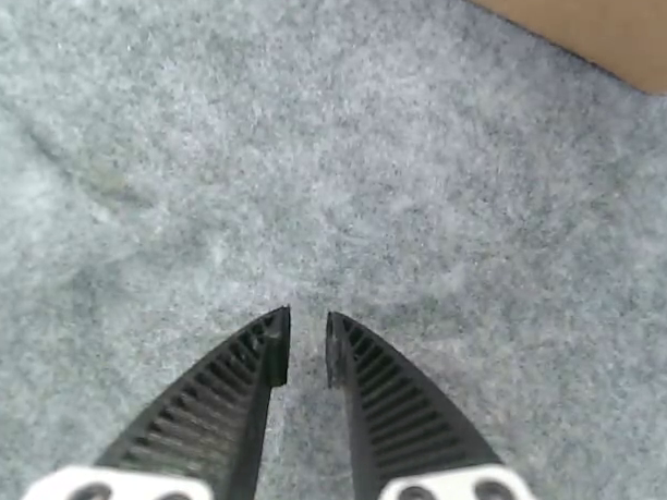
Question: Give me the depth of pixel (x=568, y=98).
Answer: 15.4 centimeters

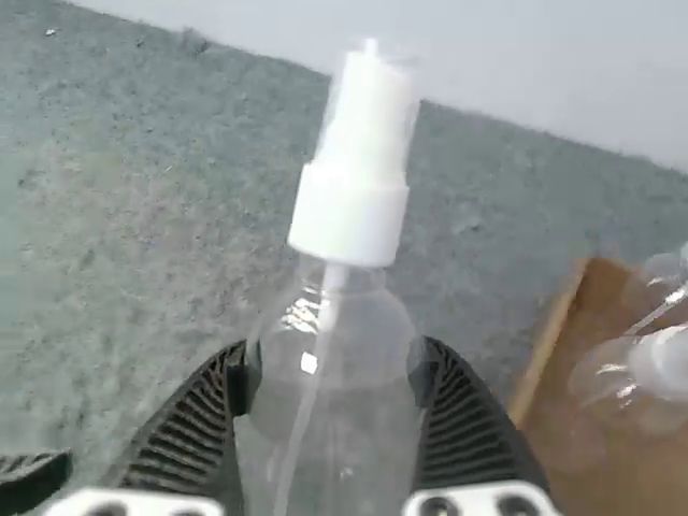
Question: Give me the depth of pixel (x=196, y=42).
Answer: 48.6 centimeters

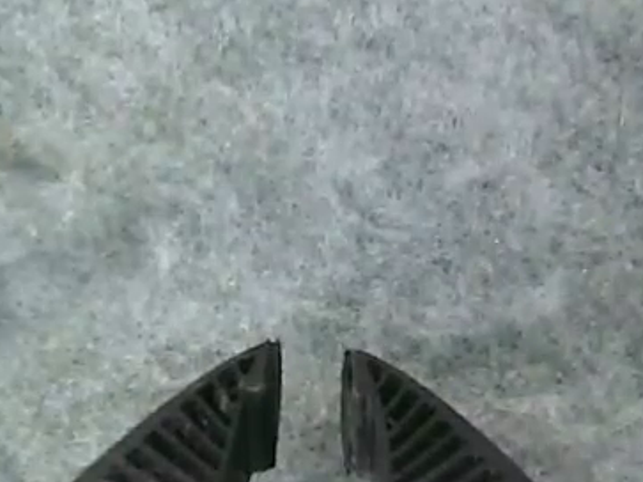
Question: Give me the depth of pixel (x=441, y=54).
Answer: 14.9 centimeters

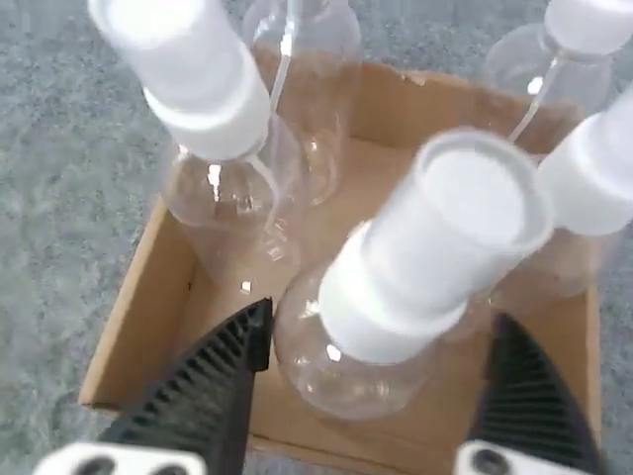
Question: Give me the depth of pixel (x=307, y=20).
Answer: 14.7 centimeters

